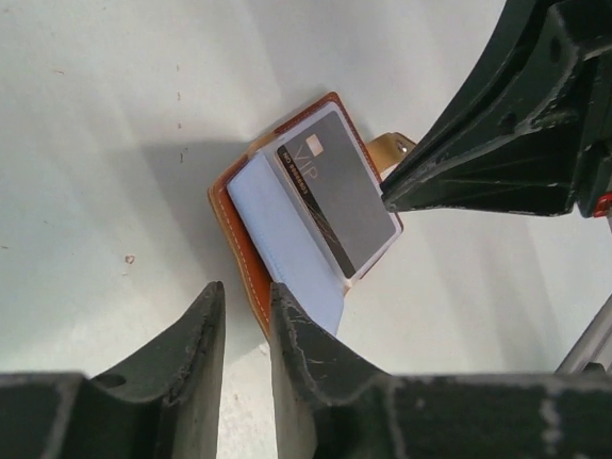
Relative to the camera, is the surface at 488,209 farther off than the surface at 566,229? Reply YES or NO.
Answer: NO
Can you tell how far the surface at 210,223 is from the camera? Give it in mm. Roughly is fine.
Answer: 227
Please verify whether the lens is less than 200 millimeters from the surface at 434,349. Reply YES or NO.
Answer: NO
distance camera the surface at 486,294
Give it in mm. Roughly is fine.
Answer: 380
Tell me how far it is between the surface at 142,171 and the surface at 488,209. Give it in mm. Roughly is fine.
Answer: 165
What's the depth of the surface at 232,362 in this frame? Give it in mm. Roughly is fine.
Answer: 225
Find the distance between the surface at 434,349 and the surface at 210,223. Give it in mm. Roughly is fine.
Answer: 192
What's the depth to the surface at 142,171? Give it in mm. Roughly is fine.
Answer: 207
